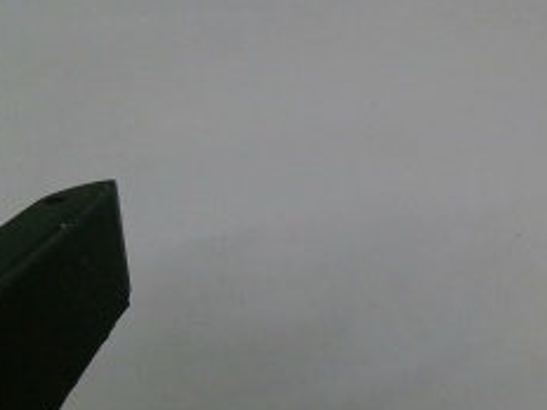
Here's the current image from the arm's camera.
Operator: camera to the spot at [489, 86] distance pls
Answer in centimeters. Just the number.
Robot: 23.0
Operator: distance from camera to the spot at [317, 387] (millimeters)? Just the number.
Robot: 142
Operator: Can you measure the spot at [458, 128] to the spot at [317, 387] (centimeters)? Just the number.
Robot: 12.7
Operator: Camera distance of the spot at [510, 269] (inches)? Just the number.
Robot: 6.7
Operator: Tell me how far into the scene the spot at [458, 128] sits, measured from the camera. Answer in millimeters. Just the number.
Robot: 210
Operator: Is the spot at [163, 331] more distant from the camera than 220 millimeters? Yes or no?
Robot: no
